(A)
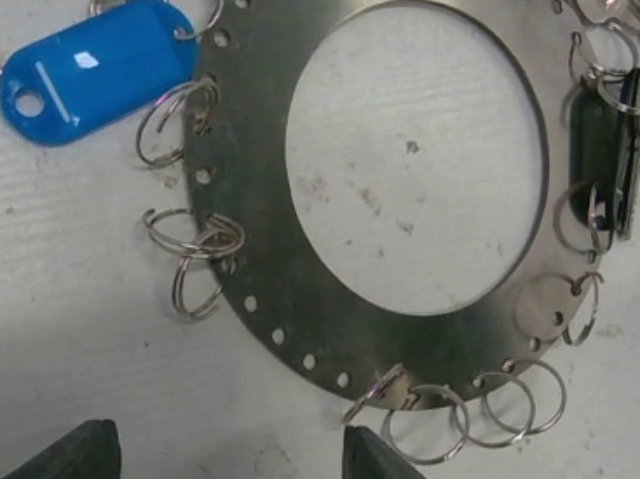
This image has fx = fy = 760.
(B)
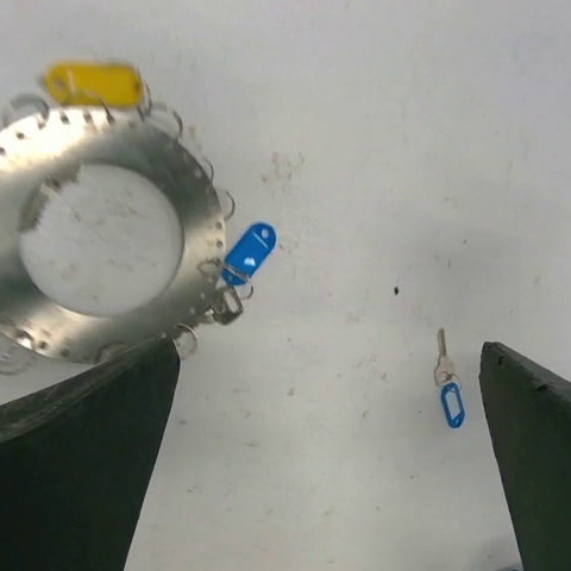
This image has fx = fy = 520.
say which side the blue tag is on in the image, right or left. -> Right.
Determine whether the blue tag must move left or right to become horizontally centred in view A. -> Right.
